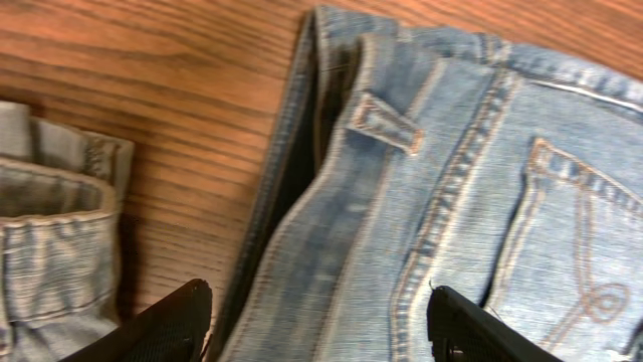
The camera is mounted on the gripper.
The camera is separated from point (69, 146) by 14 cm.
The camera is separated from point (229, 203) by 17 cm.
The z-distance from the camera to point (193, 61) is 15 cm.
